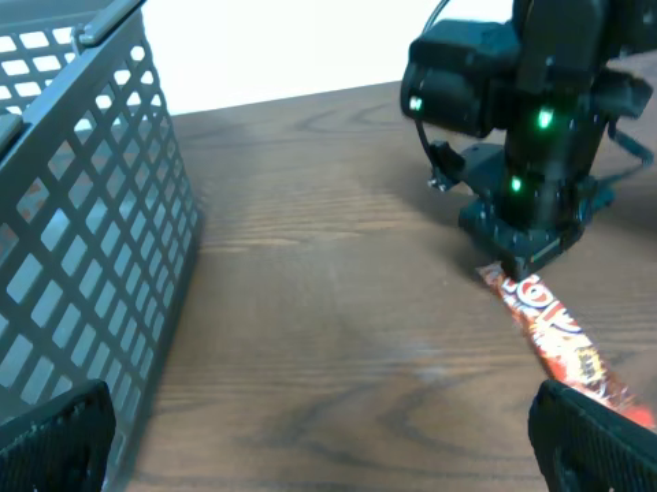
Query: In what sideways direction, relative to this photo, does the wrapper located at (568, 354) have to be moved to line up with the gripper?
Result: left
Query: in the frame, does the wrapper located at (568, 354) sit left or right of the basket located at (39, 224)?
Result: right
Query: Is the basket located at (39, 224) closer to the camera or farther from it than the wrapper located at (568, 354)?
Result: closer
